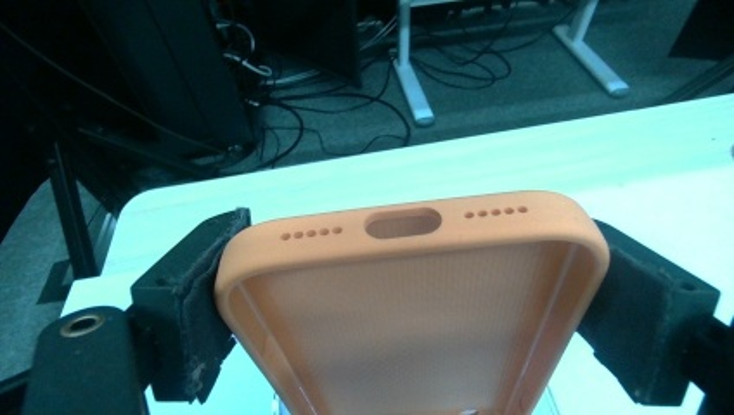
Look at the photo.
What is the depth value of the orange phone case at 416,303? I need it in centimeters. Approx. 7.9 cm.
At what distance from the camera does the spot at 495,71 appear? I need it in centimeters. Approx. 150.3 cm.
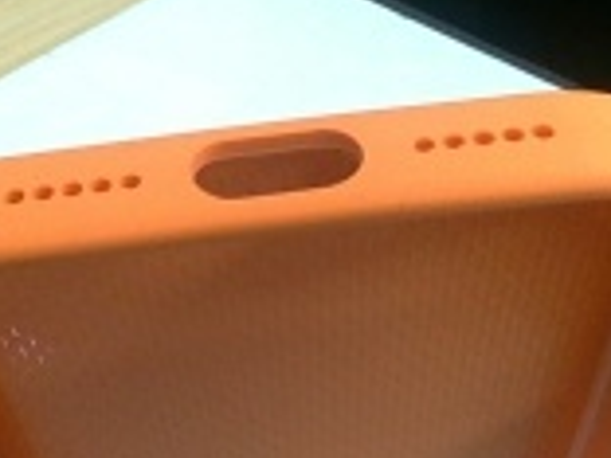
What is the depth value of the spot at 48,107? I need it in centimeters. Approx. 42.5 cm.
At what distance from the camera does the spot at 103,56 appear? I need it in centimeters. Approx. 46.5 cm.
